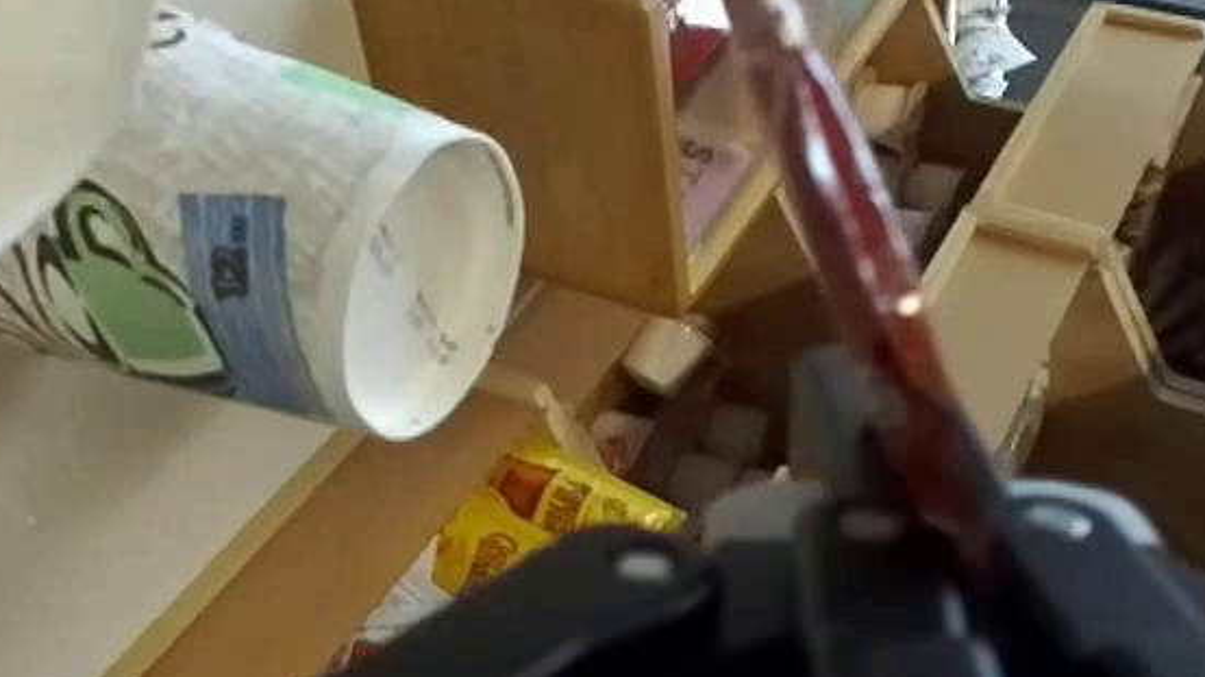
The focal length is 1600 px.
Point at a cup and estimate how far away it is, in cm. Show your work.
Pixel: (272, 257)
Edges: (189, 388), (269, 55)
Size in pixels = √((269 - 189)² + (388 - 55)²) = 342 px
Physical size ≈ 6.3 cm
Depth = focal length · physical size / size in pixels = 1600 · 6.3 / 342 = 29.5 cm
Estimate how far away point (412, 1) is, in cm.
42.9
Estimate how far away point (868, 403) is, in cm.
14.7
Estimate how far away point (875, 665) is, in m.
0.10
